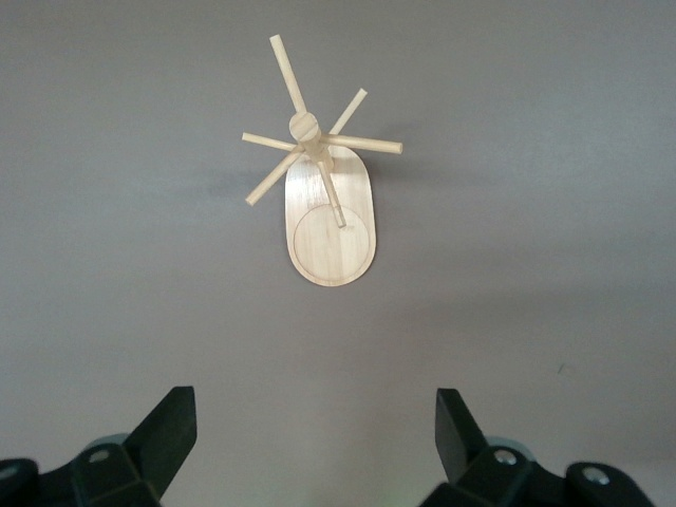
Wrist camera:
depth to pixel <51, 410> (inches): 26.6
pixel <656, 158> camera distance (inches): 24.4
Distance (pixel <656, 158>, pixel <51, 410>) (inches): 41.3
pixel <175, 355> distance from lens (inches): 26.1
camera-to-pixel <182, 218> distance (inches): 25.2
